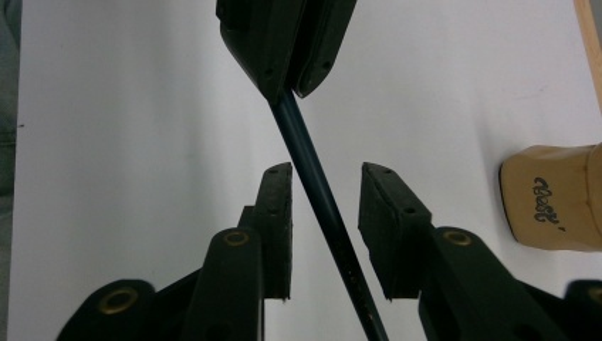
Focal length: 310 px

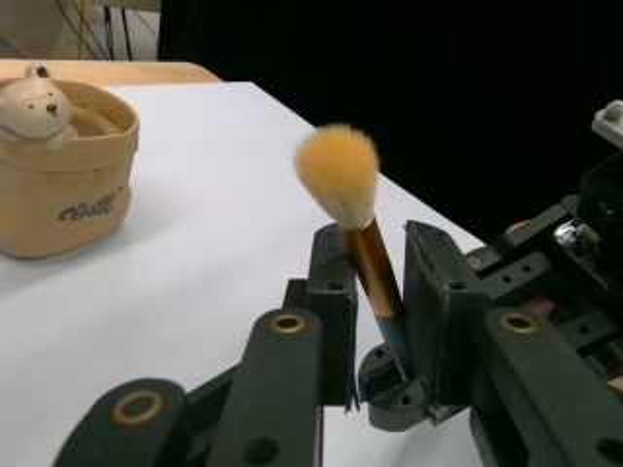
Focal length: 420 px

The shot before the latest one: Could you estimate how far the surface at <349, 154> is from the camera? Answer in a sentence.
The surface at <349, 154> lies at roughly 0.203 m from the camera.
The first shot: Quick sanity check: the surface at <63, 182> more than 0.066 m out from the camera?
yes
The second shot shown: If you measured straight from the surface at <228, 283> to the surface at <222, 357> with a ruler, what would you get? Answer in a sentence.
Measured point to point, the surface at <228, 283> and the surface at <222, 357> are 0.058 m apart.
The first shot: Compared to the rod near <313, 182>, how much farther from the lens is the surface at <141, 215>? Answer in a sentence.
Measured from the camera, the surface at <141, 215> sits behind the rod near <313, 182> by 0.059 m.
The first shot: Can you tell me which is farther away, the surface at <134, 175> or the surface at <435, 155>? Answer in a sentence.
Between the surface at <134, 175> and the surface at <435, 155>, the greater distance from the camera belongs to the surface at <435, 155>.
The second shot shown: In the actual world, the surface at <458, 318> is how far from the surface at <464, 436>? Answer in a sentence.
A string stretched from the surface at <458, 318> to the surface at <464, 436> would measure 0.218 m.
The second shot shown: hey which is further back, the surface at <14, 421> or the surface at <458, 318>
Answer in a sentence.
Between the surface at <14, 421> and the surface at <458, 318>, the greater distance from the camera belongs to the surface at <14, 421>.
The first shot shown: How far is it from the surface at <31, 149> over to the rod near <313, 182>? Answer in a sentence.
Measured point to point, the surface at <31, 149> and the rod near <313, 182> are 0.133 m apart.
